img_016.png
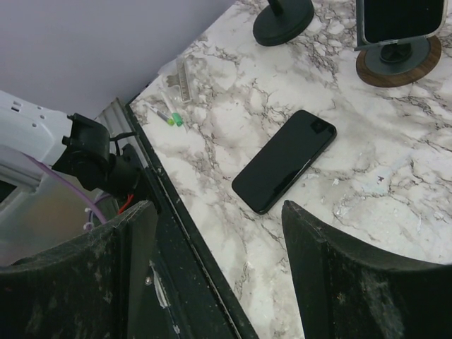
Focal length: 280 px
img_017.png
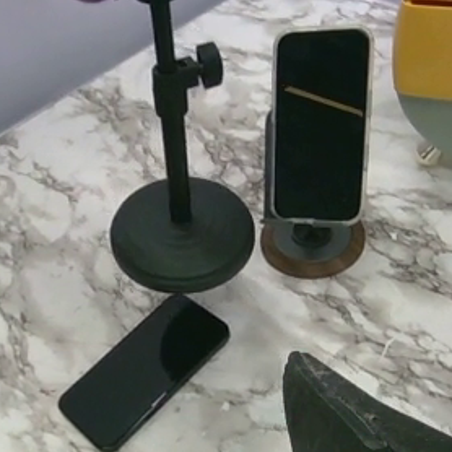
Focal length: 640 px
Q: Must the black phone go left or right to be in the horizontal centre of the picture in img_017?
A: right
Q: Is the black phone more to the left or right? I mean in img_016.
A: right
